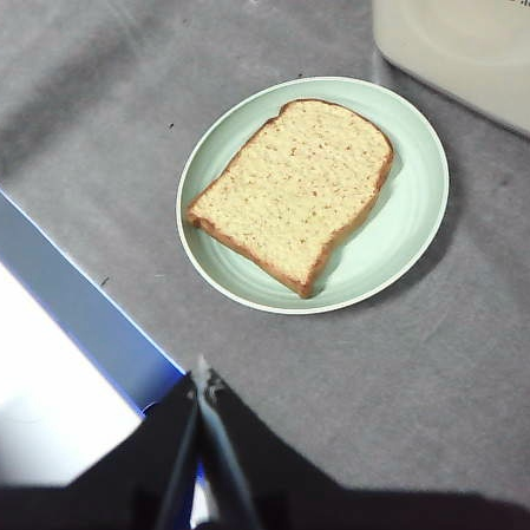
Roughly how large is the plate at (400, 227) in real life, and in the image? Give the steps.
Actual span: about 19.7 cm
Edge pixels: (177, 195), (446, 195)
Span in the image = 446 - 177 = 269 px
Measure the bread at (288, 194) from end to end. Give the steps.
Actual span: about 14.1 cm
Edge pixels: (246, 256), (348, 110)
Span in the image = sqrt((348 - 246)^2 + (256 - 110)^2) = 178 px
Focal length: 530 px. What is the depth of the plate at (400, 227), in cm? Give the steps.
Depth = focal length * actual span / span in the image = 530 * 19.7 / 269 = 38.8 cm
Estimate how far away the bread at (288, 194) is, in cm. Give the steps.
Depth = focal length * actual span / span in the image = 530 * 14.1 / 178 = 42.0 cm
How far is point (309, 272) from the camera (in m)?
0.37
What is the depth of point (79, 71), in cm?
54.9
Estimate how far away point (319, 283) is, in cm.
38.6
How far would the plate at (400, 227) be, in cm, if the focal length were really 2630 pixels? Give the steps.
Depth = focal length * actual span / span in the image = 2630 * 19.7 / 269 = 192.6 cm
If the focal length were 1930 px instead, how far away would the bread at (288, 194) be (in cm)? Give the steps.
Depth = focal length * actual span / span in the image = 1930 * 14.1 / 178 = 152.9 cm
